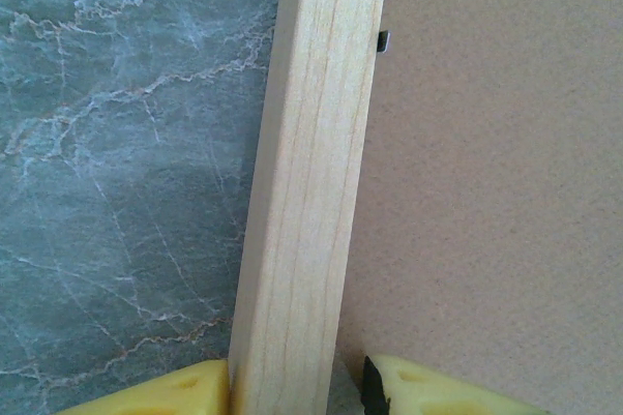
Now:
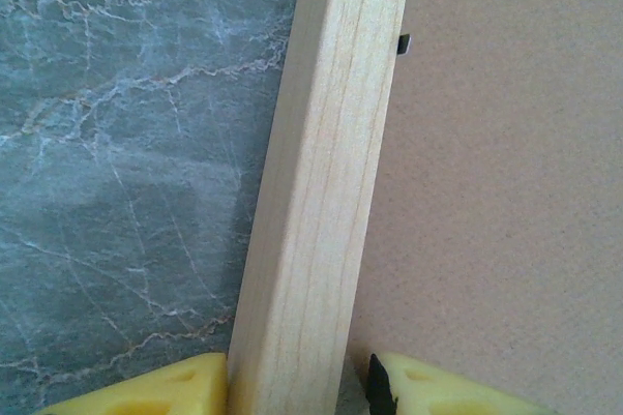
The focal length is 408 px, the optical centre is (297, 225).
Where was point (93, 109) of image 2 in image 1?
[72, 125]
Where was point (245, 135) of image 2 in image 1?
[225, 138]
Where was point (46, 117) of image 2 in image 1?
[27, 137]
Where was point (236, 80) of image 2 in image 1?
[212, 83]
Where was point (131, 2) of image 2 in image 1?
[101, 15]
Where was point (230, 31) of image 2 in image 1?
[203, 34]
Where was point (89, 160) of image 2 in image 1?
[72, 176]
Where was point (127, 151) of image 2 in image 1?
[108, 164]
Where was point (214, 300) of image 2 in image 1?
[203, 304]
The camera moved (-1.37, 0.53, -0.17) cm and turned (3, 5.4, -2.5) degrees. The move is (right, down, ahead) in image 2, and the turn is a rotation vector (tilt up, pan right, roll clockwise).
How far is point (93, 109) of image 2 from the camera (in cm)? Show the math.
In image 1: (72, 125)
Lens distortion: small
Corrected for the turn = (72, 125) rotated by (-3, -5.4, 2.5) degrees = (27, 131)
Disparity in x = 27 - 93 = -66 px
Pixels from centre = 27 - 297 = -270 px
Depth = (focal length * move right - pixels from centre * move ahead) / disparity = (408 * (-1.37) - (-270) * (-0.17)) / (-66) = (-558.96 - 45.9) / (-66) = -604.86 / (-66) = 9.2 cm
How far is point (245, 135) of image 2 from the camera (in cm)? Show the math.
In image 1: (225, 138)
Lens distortion: small
Corrected for the turn = (225, 138) rotated by (-3, -5.4, 2.5) degrees = (189, 155)
Disparity in x = 189 - 245 = -56 px
Pixels from centre = 189 - 297 = -108 px
Depth = (focal length * move right - pixels from centre * move ahead) / disparity = (408 * (-1.37) - (-108) * (-0.17)) / (-56) = (-558.96 - 18.36) / (-56) = -577.32 / (-56) = 10.3 cm
